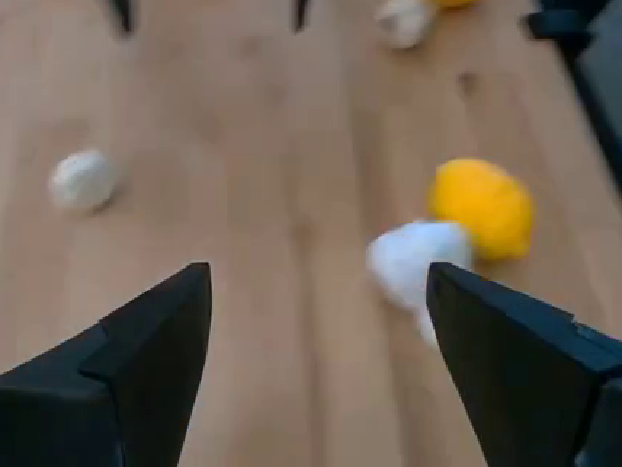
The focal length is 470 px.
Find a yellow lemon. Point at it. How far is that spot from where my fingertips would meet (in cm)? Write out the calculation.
Where the fingertips would meet: at (320, 292), depth ≈ 11.0 cm
Yellow lemon: at (478, 198), depth ≈ 27.3 cm
Ahead = object depth - fingertip depth = 27.3 - 11.0 = 16.3 cm
Right of the fingertips ≈ 10.7 cm
Down from the fingertips ≈ -2.6 cm
Total distance = √(ahead² + right² + down²) = √(16.3² + 10.7² + (-2.6)²) = 19.7 cm
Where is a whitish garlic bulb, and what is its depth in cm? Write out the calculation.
Pixel: (407, 10)
Edges: (380, 7), (428, 31)
Apparent size = √((428 - 380)² + (31 - 7)²) = 54 px
Actual size ≈ 4.1 cm
Distance from the camera = focal length · actual size / apparent size = 470 · 4.1 / 54 = 35.7 cm
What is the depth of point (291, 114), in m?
0.35
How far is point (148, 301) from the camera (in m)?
0.08
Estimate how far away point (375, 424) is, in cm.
25.6
